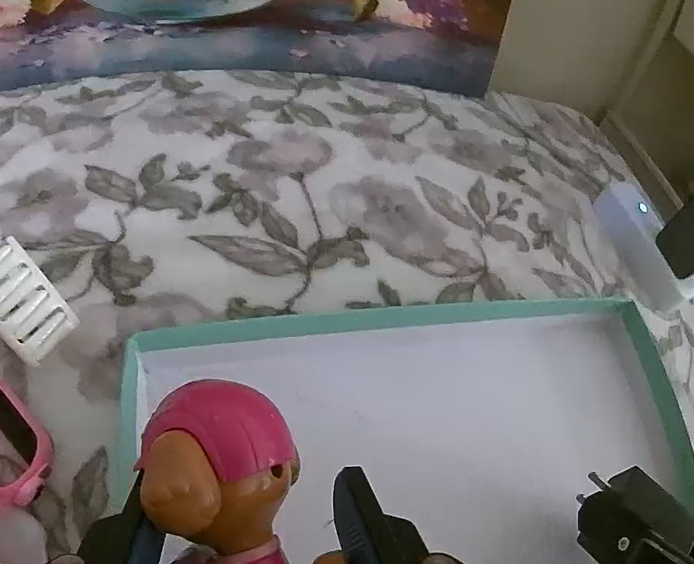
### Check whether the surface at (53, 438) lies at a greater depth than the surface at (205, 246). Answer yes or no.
no

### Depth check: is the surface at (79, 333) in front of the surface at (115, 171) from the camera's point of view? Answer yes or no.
yes

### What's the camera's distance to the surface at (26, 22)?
approximately 27.4 centimetres

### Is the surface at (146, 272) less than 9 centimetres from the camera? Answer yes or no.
no

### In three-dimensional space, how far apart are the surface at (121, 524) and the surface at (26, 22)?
approximately 39.5 centimetres

